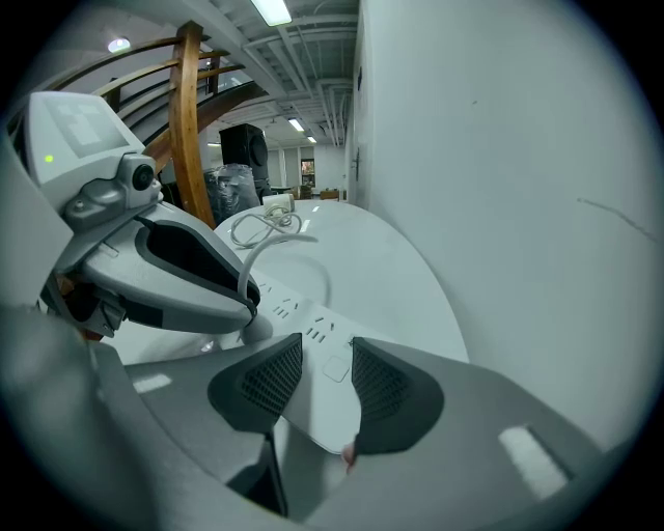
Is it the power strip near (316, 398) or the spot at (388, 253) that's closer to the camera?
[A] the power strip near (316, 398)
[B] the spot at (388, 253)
[A] the power strip near (316, 398)

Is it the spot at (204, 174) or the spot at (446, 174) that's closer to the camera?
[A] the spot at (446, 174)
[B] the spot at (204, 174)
[A] the spot at (446, 174)

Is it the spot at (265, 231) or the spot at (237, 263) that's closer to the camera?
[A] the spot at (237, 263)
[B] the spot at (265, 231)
[A] the spot at (237, 263)

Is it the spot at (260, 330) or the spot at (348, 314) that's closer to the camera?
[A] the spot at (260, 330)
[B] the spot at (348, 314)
[A] the spot at (260, 330)

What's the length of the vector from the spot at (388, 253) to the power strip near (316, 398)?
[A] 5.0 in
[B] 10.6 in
[B] 10.6 in

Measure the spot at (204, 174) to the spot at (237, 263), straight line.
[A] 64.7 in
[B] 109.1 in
[A] 64.7 in

